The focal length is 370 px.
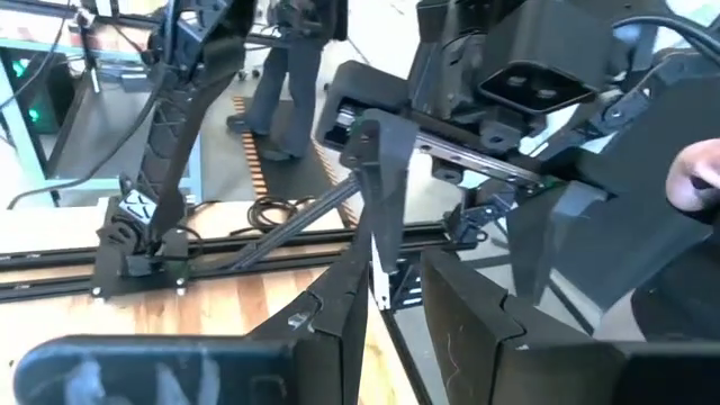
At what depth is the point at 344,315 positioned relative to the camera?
0.065 metres

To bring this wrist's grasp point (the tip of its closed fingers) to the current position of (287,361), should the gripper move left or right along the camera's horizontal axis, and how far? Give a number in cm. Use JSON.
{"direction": "left", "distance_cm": 1.7}

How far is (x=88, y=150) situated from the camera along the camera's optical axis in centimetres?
165.6

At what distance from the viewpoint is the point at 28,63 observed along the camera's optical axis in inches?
48.54

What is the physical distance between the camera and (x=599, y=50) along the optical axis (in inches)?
6.60

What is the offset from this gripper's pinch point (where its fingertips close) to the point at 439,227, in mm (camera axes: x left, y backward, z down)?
(-163, -709, 31)

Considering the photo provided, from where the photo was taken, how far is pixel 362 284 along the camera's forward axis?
0.270ft

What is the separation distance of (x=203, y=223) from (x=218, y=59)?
1.319ft

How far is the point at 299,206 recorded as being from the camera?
0.743m

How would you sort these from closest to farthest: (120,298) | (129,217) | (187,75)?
(187,75)
(129,217)
(120,298)

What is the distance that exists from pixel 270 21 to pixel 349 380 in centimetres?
165.3

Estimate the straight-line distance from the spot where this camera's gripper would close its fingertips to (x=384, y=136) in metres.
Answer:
0.091

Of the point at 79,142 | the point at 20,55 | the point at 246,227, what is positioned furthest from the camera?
the point at 79,142

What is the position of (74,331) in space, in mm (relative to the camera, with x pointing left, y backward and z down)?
(382, -479, 167)

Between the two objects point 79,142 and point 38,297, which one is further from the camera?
point 79,142

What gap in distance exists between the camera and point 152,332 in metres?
0.506

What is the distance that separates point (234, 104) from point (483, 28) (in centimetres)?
268.8

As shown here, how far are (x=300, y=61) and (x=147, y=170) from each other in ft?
4.073

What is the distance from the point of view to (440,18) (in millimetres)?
268

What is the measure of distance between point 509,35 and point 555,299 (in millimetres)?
2253

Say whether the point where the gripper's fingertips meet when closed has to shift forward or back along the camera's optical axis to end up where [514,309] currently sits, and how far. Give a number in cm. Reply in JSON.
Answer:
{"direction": "back", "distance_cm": 4.2}

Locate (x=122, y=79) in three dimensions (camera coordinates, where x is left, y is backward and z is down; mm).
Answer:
(1411, -2120, -742)

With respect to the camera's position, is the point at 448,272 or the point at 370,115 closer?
the point at 448,272

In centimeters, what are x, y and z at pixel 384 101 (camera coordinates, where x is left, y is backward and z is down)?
(-1.1, -18.4, -5.2)

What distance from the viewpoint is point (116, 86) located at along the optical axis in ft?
7.000

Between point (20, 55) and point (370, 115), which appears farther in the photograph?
point (20, 55)

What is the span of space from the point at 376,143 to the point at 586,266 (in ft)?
7.580
